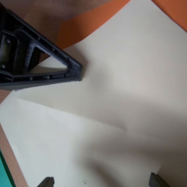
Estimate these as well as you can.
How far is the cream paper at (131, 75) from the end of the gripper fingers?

91 mm

